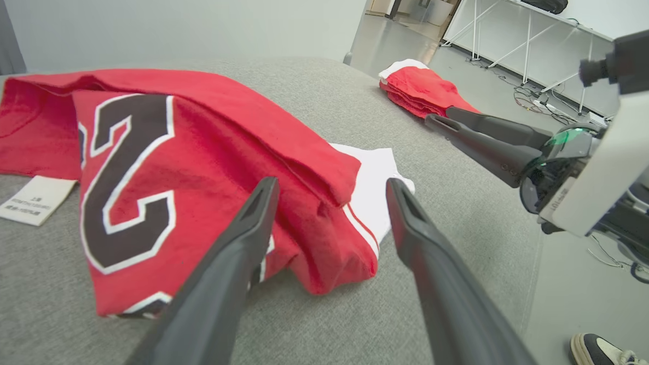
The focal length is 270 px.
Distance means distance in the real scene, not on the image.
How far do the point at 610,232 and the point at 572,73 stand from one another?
389.8 cm

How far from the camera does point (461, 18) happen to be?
326.2 centimetres

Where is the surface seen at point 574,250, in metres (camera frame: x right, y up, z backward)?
(0.818, -0.223, -0.849)

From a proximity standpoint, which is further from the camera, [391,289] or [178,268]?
[391,289]

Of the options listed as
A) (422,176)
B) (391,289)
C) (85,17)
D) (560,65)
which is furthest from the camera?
(560,65)

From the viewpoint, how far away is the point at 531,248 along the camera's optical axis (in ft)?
0.902

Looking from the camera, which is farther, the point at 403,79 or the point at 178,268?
the point at 403,79

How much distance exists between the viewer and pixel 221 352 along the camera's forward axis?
6.5 centimetres

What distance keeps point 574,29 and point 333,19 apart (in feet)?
10.975

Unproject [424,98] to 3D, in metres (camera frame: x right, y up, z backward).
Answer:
(0.149, 0.125, -0.388)

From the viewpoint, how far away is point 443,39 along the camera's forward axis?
3.484 meters

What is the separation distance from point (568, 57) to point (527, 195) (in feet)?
12.810

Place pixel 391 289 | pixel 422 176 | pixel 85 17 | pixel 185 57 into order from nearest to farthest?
pixel 391 289
pixel 422 176
pixel 85 17
pixel 185 57

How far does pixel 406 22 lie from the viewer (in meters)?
3.956

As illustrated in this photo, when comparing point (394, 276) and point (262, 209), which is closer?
point (262, 209)

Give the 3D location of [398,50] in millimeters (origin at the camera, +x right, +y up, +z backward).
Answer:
(794, 1411, -2765)

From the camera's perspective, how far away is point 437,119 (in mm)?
205

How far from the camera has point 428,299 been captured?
7.1 centimetres

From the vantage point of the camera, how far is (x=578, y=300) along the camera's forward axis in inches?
27.56

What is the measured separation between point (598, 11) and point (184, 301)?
4006 millimetres

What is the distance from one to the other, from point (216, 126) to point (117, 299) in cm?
7.5

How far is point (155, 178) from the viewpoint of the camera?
0.106m

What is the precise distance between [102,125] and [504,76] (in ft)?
12.734
